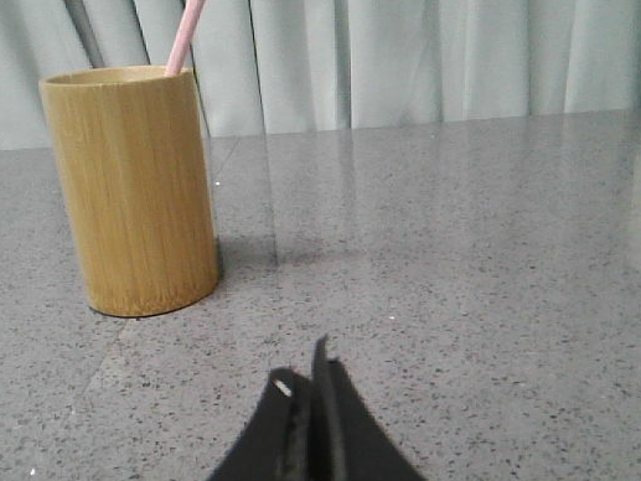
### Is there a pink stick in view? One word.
Yes

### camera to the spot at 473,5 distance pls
69.8 cm

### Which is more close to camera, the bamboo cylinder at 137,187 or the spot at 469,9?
the bamboo cylinder at 137,187

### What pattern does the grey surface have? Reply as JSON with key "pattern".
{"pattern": "speckled"}

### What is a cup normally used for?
A cup is normally used for holding drinks or small items.

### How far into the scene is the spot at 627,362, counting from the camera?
28.1 cm

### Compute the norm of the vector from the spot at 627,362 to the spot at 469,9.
52.5 cm

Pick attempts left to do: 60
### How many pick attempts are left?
There are 60 pick attempts left.

